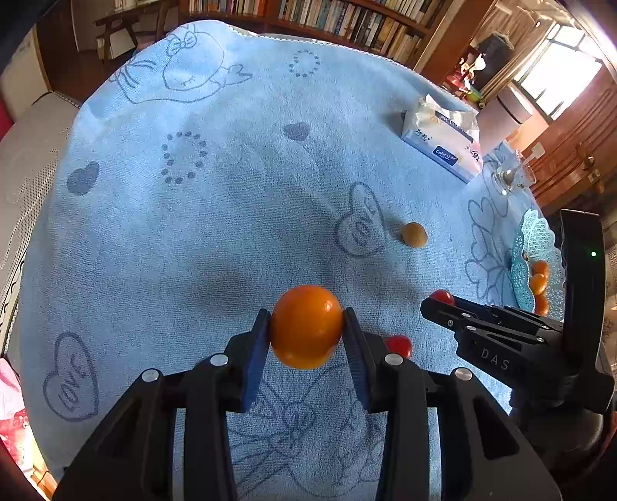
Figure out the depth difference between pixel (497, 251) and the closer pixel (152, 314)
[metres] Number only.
0.115
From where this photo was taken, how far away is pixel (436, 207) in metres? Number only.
0.255
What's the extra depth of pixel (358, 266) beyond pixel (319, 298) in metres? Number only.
0.095
